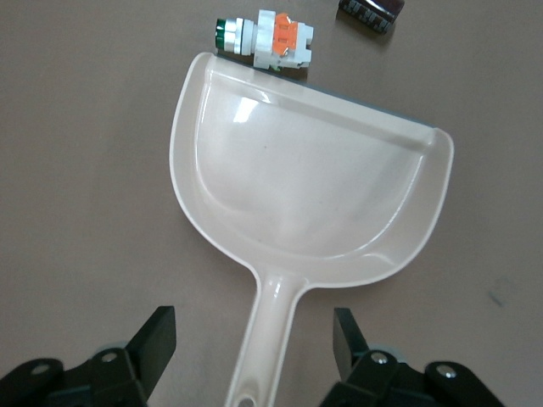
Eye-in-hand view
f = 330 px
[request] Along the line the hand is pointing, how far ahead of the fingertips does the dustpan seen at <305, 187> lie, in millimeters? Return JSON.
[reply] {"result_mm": 140}
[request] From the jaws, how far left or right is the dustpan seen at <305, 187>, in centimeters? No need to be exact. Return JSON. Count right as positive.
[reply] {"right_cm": 4}
